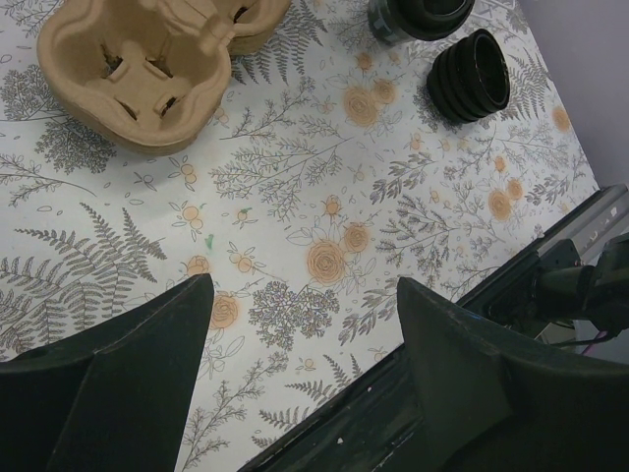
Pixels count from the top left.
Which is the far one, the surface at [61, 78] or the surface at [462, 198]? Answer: the surface at [462, 198]
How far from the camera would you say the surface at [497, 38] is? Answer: ~0.536 m
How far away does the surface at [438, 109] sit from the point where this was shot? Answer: ~0.449 m
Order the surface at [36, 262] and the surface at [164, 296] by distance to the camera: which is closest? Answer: the surface at [164, 296]
